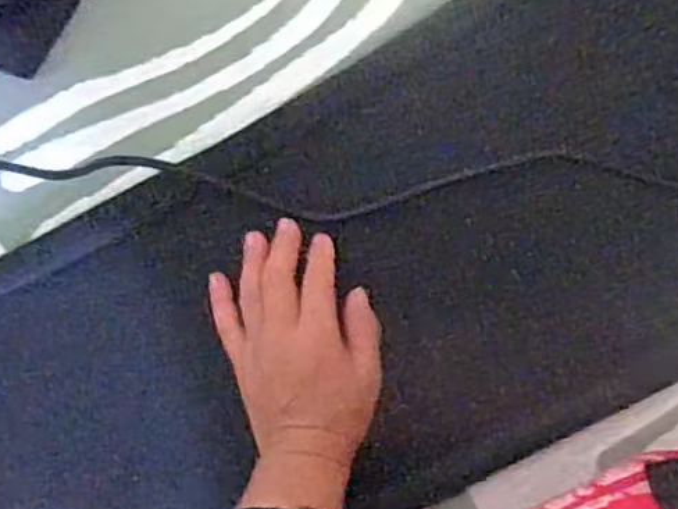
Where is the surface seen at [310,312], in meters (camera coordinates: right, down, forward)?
(-0.018, 0.036, 0.507)

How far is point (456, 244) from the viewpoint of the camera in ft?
1.81

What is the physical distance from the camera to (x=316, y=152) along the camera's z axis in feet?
1.80

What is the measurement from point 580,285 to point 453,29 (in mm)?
194

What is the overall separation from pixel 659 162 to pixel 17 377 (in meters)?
0.45

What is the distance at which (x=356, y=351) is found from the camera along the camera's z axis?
0.51 m

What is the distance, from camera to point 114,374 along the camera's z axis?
1.818 feet

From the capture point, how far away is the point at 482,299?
0.55 metres

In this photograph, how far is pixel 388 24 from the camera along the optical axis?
0.56m

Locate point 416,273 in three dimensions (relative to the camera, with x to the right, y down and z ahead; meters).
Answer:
(0.052, 0.013, 0.550)

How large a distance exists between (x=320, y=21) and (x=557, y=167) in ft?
0.63

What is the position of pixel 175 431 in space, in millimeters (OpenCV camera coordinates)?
(-113, 123, 558)

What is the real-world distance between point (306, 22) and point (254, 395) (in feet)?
0.85

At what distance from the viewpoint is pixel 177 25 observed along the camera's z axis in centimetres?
57.2

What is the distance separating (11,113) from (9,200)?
62 millimetres

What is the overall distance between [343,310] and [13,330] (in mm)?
223

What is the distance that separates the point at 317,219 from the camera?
21.54 inches

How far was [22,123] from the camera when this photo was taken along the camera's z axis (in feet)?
1.85
